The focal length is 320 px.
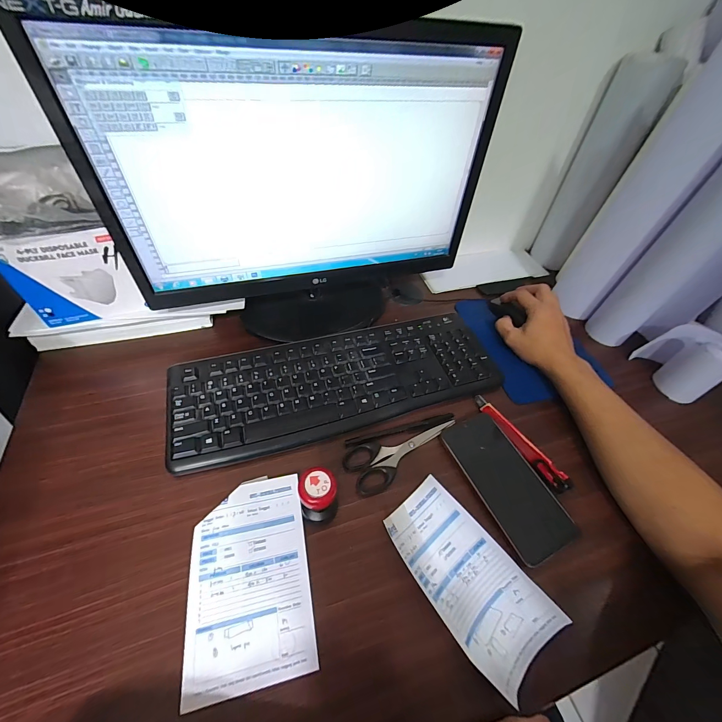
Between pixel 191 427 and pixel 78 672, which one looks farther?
pixel 191 427

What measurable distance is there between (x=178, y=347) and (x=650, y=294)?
2.343 ft

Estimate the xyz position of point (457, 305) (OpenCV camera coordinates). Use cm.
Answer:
(17.2, -9.9, 57.6)

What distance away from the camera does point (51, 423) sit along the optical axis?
0.39 meters

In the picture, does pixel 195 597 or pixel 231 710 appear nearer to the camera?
pixel 231 710

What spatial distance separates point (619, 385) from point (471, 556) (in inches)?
17.22

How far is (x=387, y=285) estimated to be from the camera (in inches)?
22.60

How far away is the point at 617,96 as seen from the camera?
0.47 metres

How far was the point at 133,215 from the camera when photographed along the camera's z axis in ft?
1.09

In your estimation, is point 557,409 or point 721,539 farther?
point 557,409

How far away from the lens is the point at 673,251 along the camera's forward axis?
1.417ft

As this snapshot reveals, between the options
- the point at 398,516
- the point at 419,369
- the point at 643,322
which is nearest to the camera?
the point at 398,516

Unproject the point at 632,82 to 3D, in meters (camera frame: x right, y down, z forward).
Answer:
(0.378, -0.387, 0.449)

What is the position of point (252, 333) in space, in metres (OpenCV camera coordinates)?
(-0.171, -0.044, 0.511)

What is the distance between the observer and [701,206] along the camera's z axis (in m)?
0.40

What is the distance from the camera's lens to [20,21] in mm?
226

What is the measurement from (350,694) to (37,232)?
1.678ft

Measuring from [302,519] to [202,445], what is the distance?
138 mm

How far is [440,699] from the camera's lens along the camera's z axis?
0.24 meters

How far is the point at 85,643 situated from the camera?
272 mm

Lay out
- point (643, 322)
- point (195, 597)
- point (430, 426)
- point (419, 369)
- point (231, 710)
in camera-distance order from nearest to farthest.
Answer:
point (231, 710) < point (195, 597) < point (430, 426) < point (419, 369) < point (643, 322)

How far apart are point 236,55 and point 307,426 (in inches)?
14.18
